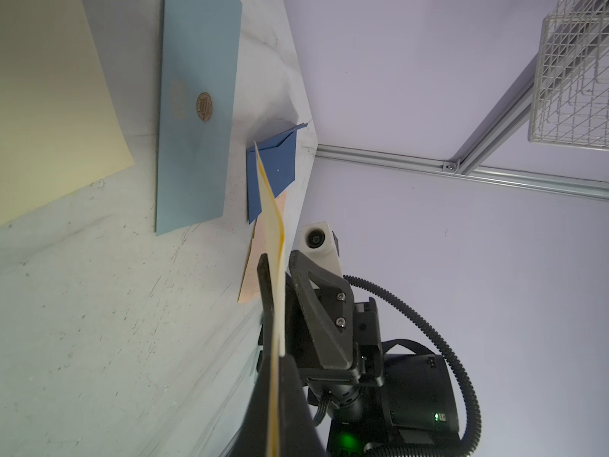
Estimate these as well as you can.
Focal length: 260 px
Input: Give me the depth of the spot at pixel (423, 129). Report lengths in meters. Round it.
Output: 0.62 meters
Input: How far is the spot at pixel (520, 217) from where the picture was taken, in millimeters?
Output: 702 millimeters
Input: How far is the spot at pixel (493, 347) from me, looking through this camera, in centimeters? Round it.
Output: 66 centimeters
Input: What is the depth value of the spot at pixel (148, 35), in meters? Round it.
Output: 0.17 meters
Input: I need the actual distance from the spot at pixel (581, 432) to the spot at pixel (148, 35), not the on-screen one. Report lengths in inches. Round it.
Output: 38 inches
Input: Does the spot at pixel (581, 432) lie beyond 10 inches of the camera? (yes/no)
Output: yes
